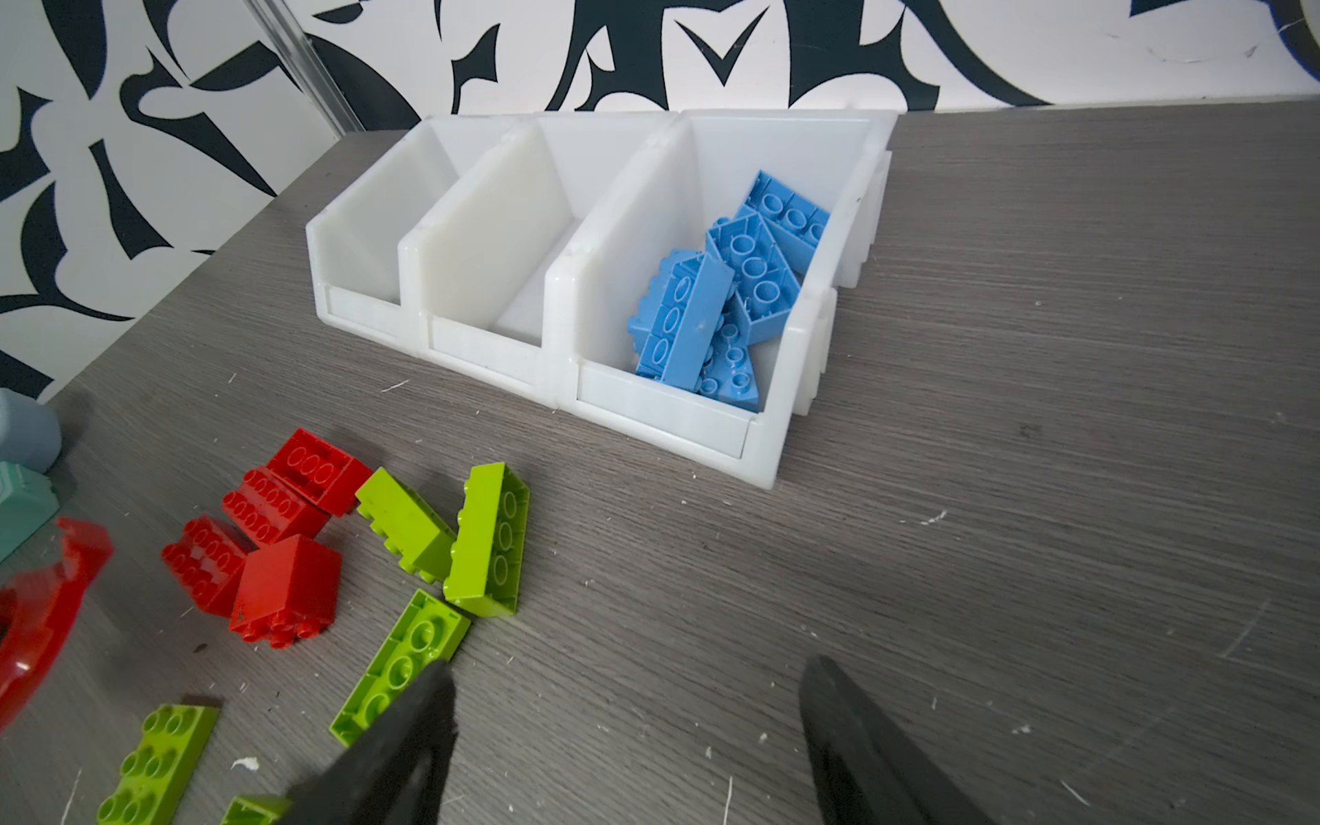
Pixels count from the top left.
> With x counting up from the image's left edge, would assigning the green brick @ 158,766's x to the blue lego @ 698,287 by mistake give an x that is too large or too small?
Too small
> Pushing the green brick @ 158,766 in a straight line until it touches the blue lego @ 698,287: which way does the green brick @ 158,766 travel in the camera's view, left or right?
Right
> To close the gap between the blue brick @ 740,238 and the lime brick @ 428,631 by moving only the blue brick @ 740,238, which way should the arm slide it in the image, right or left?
Left
